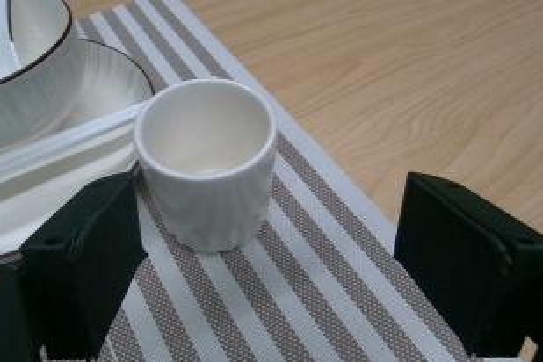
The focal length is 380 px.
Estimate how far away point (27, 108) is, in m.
0.192
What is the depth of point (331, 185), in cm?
23.4
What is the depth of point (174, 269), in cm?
20.5
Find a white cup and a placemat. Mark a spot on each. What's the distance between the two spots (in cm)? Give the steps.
White cup: pixel (206, 125), depth ≈ 20.3 cm
Placemat: pixel (280, 329), depth ≈ 18.6 cm
Offset across the image ≈ 11.0 cm
Depth offset = 20.3 - 18.6 = 1.7 cm
Distance = √(offset across the image² + depth offset²) = √(11.0² + 1.7²) = 11.1 cm
